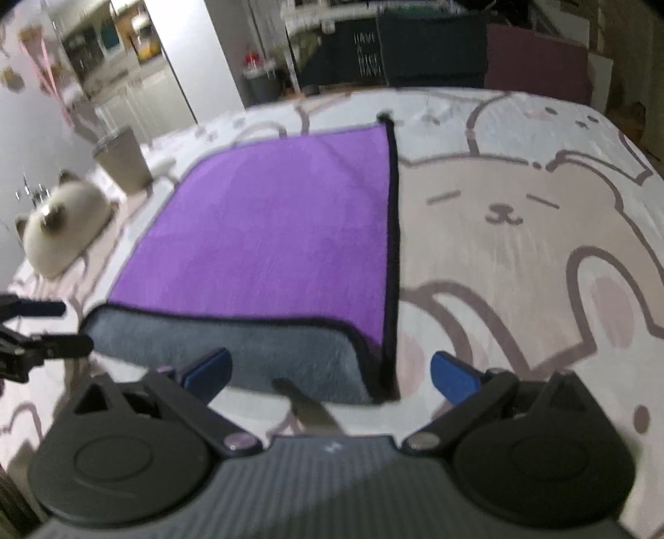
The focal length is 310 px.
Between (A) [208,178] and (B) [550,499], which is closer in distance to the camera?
(B) [550,499]

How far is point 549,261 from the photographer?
0.653 ft

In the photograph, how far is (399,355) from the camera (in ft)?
0.614

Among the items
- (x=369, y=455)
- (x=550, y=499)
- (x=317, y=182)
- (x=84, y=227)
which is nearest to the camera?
(x=550, y=499)

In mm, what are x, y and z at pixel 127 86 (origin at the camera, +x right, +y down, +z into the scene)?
(-1634, -1557, 1671)

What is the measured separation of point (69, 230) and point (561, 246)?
0.592 metres

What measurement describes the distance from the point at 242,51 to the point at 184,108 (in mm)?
617

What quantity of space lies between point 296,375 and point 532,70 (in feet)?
6.204

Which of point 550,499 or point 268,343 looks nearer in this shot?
point 550,499

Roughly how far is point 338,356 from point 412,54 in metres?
1.055

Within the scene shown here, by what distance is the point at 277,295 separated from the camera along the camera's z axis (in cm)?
23.0

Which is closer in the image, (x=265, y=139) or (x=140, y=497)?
(x=140, y=497)

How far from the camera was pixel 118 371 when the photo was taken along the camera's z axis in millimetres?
219

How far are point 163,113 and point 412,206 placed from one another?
2534 millimetres

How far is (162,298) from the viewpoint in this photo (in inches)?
9.96

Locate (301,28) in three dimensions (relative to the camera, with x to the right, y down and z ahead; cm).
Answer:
(-19.2, -158.8, 144.1)

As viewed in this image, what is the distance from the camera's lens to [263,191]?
1.040 ft

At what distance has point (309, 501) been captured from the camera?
41 millimetres

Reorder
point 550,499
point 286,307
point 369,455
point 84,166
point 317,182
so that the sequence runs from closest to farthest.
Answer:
point 550,499, point 369,455, point 286,307, point 317,182, point 84,166

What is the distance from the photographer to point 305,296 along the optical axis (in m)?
0.224

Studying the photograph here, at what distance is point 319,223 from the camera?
26.8 centimetres

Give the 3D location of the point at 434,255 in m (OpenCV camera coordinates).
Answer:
(0.077, -0.020, 0.226)

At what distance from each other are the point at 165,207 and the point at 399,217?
293 millimetres
